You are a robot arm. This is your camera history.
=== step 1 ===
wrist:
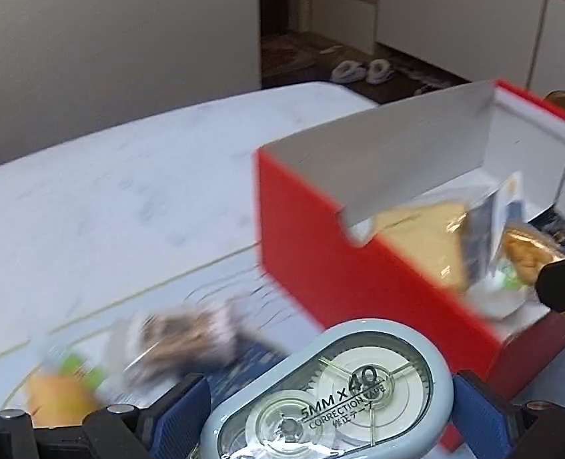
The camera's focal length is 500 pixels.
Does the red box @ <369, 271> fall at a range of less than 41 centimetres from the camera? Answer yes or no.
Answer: yes
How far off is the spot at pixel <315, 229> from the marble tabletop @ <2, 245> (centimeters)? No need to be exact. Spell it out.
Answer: thirty-two centimetres
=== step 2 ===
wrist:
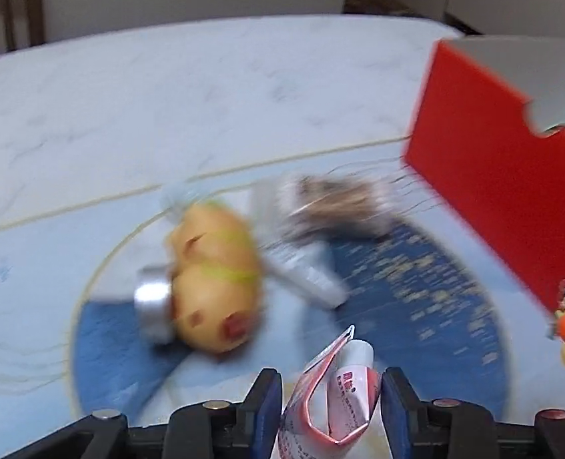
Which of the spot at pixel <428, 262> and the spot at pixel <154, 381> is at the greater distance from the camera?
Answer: the spot at pixel <428, 262>
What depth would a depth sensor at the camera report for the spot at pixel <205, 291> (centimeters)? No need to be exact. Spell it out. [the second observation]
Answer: twenty-three centimetres
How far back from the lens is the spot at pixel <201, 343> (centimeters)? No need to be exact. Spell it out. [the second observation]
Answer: twenty-four centimetres
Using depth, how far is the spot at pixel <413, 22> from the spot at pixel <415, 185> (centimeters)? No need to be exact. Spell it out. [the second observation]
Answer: thirty-nine centimetres
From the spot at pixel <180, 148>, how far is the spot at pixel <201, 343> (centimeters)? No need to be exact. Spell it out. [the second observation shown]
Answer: nineteen centimetres
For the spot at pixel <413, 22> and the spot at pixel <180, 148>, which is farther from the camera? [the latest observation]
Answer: the spot at pixel <413, 22>
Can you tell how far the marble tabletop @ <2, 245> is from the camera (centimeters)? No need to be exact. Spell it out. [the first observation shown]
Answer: forty-three centimetres
